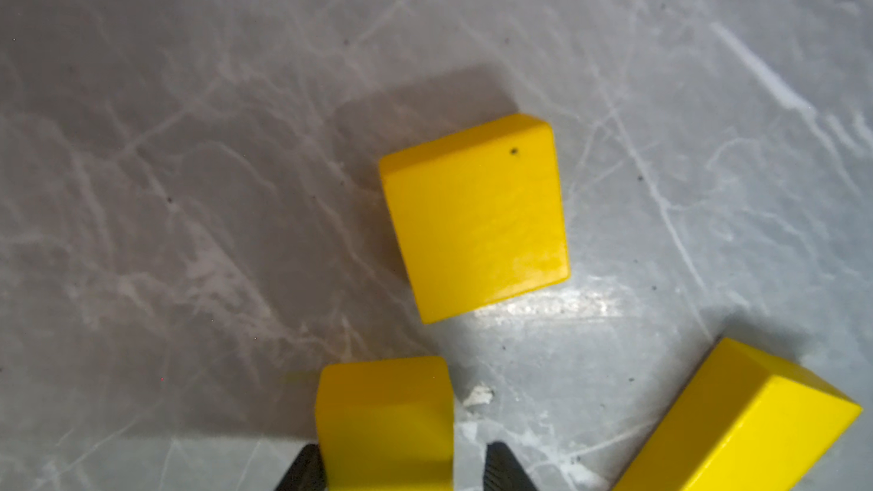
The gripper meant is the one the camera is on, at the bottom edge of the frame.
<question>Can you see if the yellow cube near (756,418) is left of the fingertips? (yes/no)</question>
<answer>No</answer>
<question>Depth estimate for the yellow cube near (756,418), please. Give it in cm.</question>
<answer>9.4 centimeters</answer>
